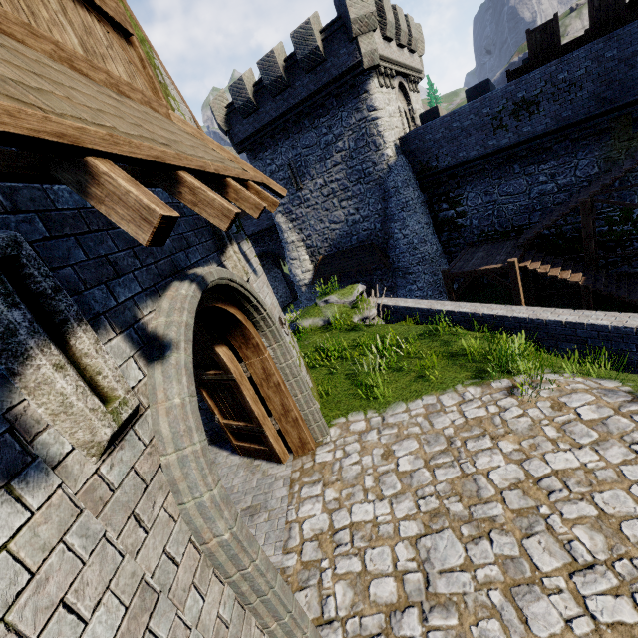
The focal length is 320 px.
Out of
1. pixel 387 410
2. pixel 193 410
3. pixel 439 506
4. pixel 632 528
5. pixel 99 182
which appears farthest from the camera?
pixel 387 410

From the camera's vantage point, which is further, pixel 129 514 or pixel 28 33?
pixel 28 33

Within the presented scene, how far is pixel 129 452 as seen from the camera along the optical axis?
2.08 metres

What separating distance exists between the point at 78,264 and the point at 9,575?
1741 mm

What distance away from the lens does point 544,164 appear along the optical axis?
15.7 meters

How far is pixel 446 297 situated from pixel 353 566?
59.7ft

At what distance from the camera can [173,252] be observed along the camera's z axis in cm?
352

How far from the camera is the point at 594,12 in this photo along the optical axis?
12.8 meters

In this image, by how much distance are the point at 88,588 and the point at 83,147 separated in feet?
6.76

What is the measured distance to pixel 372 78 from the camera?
1677 cm

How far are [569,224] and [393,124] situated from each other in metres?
10.9

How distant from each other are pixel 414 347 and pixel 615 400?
4045 mm

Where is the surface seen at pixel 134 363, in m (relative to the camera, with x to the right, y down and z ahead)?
(-1.39, 0.33, 2.39)

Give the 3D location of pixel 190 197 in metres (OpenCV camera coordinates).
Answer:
(-1.01, -0.96, 2.52)

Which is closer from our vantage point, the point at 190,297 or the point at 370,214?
the point at 190,297

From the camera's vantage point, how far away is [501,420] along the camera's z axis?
513cm

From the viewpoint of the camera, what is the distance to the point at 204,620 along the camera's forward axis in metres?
2.19

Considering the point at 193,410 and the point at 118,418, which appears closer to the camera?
the point at 118,418

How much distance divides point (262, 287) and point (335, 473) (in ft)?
11.8

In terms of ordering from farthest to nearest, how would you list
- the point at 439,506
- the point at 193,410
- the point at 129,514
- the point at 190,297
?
1. the point at 439,506
2. the point at 190,297
3. the point at 193,410
4. the point at 129,514

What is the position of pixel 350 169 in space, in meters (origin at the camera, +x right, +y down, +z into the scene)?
(1.91, -9.06, 19.39)

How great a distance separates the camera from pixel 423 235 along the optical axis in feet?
61.8

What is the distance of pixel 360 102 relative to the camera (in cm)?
1738
